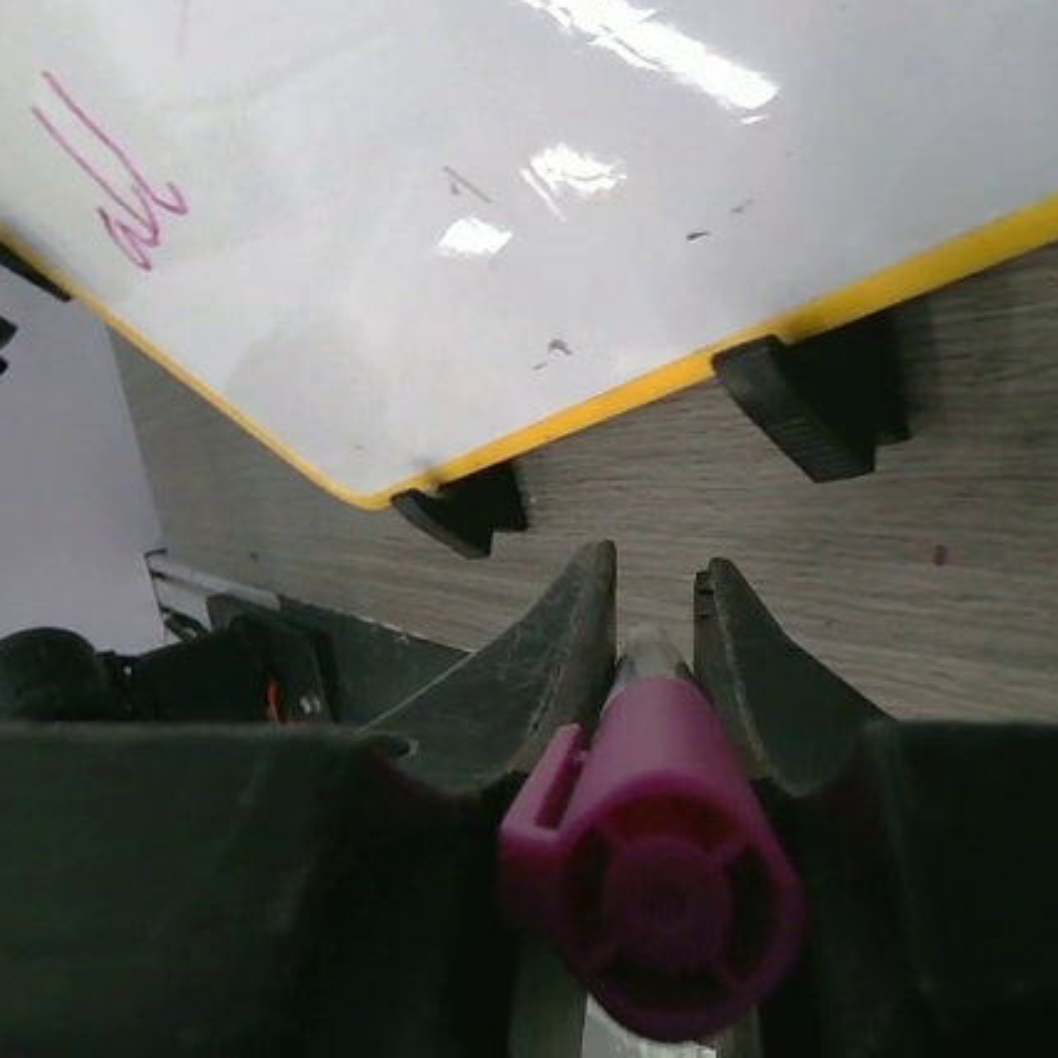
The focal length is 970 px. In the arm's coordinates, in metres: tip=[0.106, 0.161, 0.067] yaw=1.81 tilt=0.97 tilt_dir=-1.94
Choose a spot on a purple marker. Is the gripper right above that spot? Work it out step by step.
Purple marker: at (642, 858)
Where the gripper would land: (892, 485)
Offset right in the image ≈ 0.068 m, ignoring height (the point only appears left of the landing spot because of the viewpoint)
Offset up in the image ≈ 0.030 m, ignoring height (the point only appears below the landing spot because of the viewpoint)
Image right, in the arm's axes = (cos(yaw), sin(yaw)) = (cos(1.81), sin(1.81)) = (-0.237, 0.972)
Image up, in the arm's axes = (-sin(yaw), cos(yaw)) = (-0.972, -0.237)
Move = offset right · image right + offset up · image up = 0.068 · (-0.237, 0.972) + 0.030 · (-0.972, -0.237) = (-0.045, 0.059) m
Target = tip + move = (0.106, 0.161) + (-0.045, 0.059) = (0.061, 0.220) m
Length of the move = √((-0.045)² + 0.059²) = 0.074 m
Lined up (within 0.02 m)? 0.074 ≥ 0.02, so no
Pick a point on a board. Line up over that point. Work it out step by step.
Board: at (432, 159)
Where the gripper would land: (892, 485)
Offset right in the image ≈ -0.058 m
Offset up in the image ≈ 0.058 m
Image right, in the arm's axes = (cos(yaw), sin(yaw)) = (cos(1.81), sin(1.81)) = (-0.237, 0.972)
Image up, in the arm's axes = (-sin(yaw), cos(yaw)) = (-0.972, -0.237)
Move = offset right · image right + offset up · image up = -0.058 · (-0.237, 0.972) + 0.058 · (-0.972, -0.237) = (-0.043, -0.070) m
Target = tip + move = (0.106, 0.161) + (-0.043, -0.070) = (0.063, 0.091) m
Length of the move = √((-0.043)² + (-0.070)²) = 0.082 m
Lined up to begin with (within 0.02 m)? 0.082 ≥ 0.02, so no
